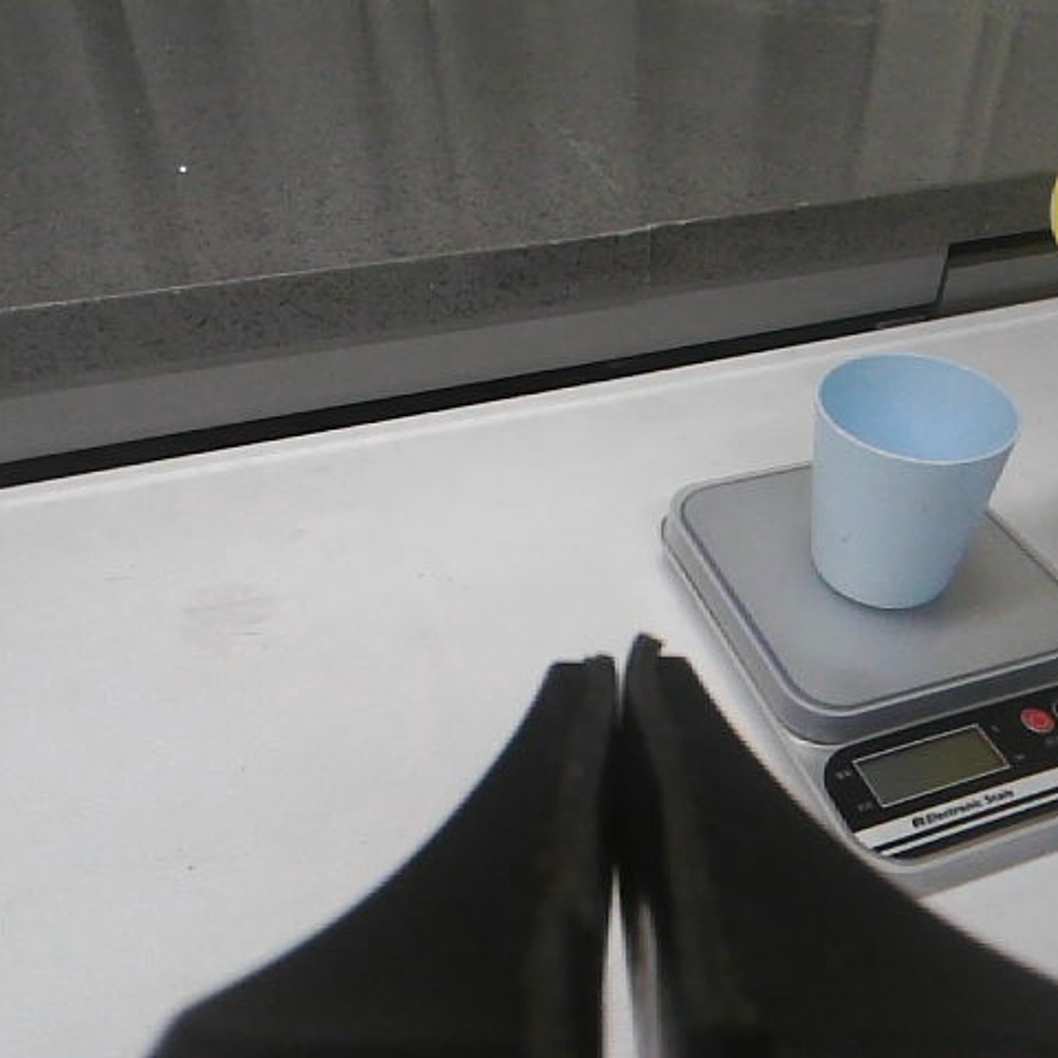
Longest side of the cup — how long in inches? Answer in JSON.
Answer: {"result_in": 3.9}
Report the point-to-point distance between the scale located at column 970, row 737 and the cup located at column 915, row 430. Use inches. Answer in JSON.
Answer: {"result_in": 4.8}
Estimate the cup's real width, not how big it looks in the image. Use inches. Answer in JSON.
Answer: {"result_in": 2.6}
